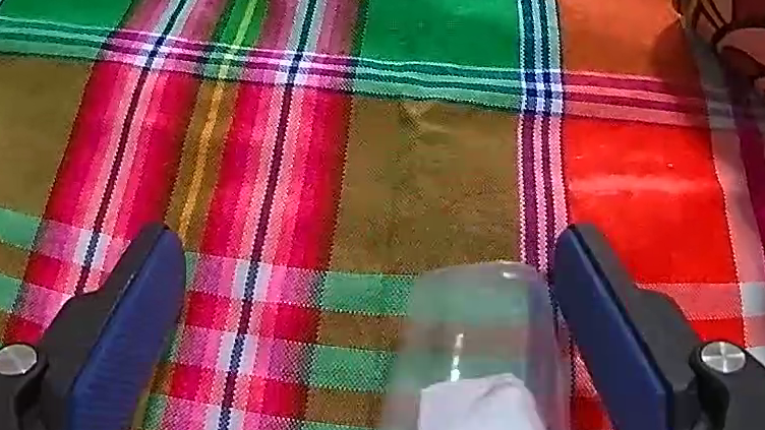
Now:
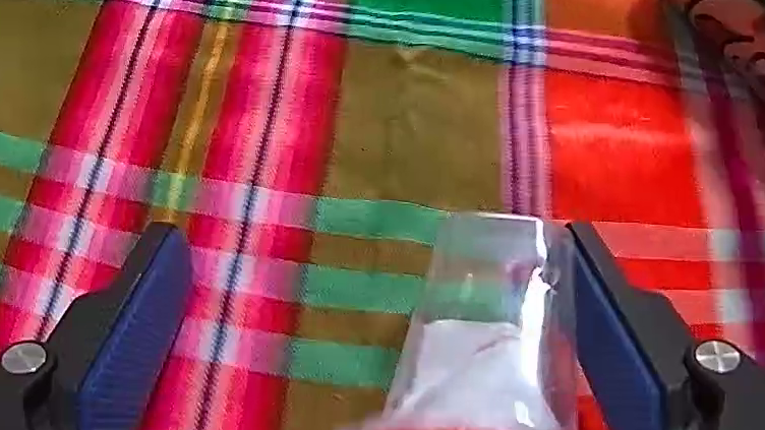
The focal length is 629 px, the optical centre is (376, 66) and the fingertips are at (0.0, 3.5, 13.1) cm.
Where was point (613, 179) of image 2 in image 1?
[636, 233]
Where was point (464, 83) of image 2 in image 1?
[475, 138]
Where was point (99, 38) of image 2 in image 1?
[91, 103]
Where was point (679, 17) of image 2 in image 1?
[705, 49]
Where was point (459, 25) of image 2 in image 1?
[469, 74]
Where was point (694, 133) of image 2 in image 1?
[722, 178]
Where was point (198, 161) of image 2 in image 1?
[196, 236]
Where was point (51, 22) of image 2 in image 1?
[42, 87]
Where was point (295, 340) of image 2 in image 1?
[300, 423]
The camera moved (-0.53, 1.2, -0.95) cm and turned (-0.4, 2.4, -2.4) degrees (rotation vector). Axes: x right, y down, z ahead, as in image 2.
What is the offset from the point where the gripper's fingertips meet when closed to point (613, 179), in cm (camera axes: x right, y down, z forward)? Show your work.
In image 1: (636, 233)
Lens distortion: too large to triangulate
Depth ≈ 13.8 cm
Right of the camera ≈ 5.6 cm
Down from the camera ≈ 2.6 cm
From the fingertips = (right, down, depth) − fingertips = (5.6, 2.6, 13.8) − (0.0, 3.5, 13.1) = (5.6, -0.9, 0.7) cm
Would the fingertips close on that exact spot? no
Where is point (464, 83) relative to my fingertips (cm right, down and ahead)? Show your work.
In image 1: (475, 138)
Lens distortion: small
Corrected for the turn = (475, 138) rotated by (0.4, -2.4, 2.4) degrees = (445, 137)
Parallax in y = 137 − 83 = 54 px
Pixels from centre = 137 − 66 = 71 px
Depth = (focal length × move down − pixels from centre × move ahead) ÷ parallax = (629 × 1.2 − 71 × (-0.95)) ÷ 54 = (754.8 − (-67.45)) ÷ 54 = 822.25 ÷ 54 = 15.2 cm
Right of the camera = (x − centre x) × depth ÷ focal length = (464 − 376) × 15.2 ÷ 629 = 2.1 cm
Down from the camera = (y − centre y) × depth ÷ focal length = (83 − 66) × 15.2 ÷ 629 = 0.4 cm
From the fingertips = (right, down, depth) − fingertips = (2.1, 0.4, 15.2) − (0.0, 3.5, 13.1) = (2.1, -3.1, 2.1) cm
Would the fingertips close on that exact spot? no
